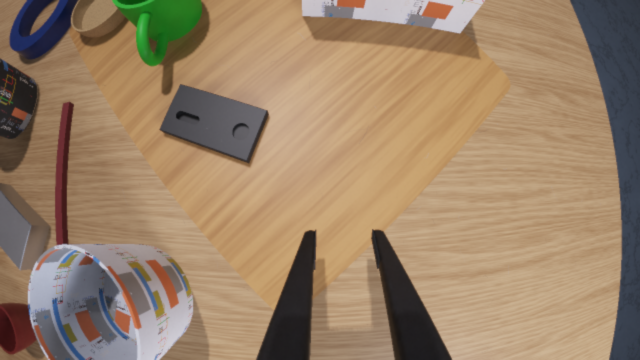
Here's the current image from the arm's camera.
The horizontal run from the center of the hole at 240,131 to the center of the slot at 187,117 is 1.8 inches.
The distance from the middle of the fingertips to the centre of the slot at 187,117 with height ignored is 5.6 inches.
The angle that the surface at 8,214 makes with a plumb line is 90 degrees.
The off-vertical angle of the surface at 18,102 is 0 degrees.
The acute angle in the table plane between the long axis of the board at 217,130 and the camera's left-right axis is 19 degrees.
